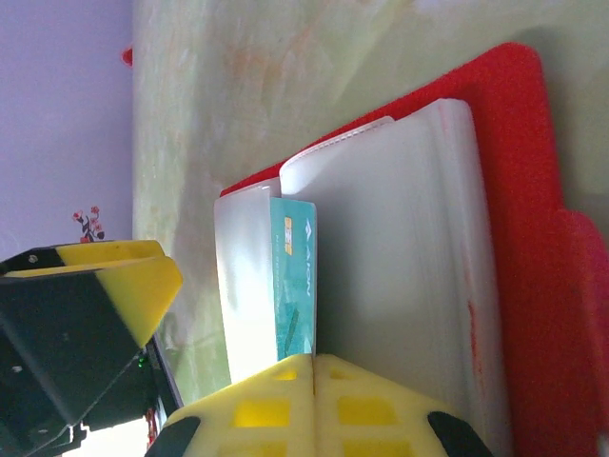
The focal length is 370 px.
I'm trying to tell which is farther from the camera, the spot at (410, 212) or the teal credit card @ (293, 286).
The teal credit card @ (293, 286).
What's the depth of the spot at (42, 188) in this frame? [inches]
Approximately 22.7 in.
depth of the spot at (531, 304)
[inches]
Approximately 2.6 in.
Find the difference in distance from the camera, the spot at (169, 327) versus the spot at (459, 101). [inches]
Approximately 10.7 in.
